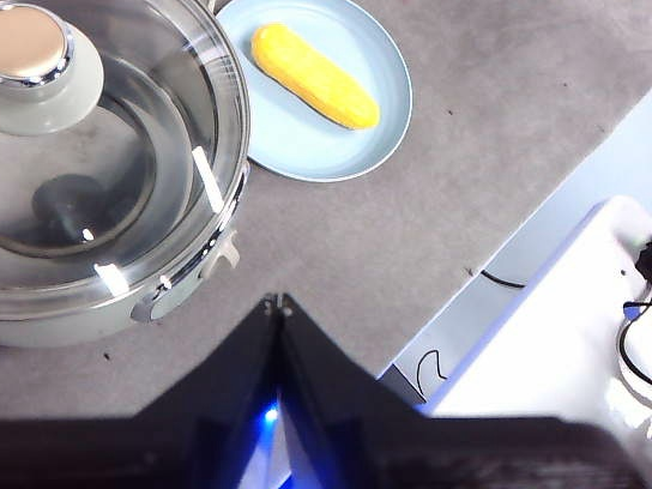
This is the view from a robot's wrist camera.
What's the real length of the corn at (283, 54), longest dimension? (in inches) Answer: 5.3 inches
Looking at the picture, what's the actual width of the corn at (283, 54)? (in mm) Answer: 42 millimetres
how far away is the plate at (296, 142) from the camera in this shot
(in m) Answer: 0.486 metres
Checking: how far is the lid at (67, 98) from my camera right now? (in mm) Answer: 272 millimetres
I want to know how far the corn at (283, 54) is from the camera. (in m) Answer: 0.477 metres
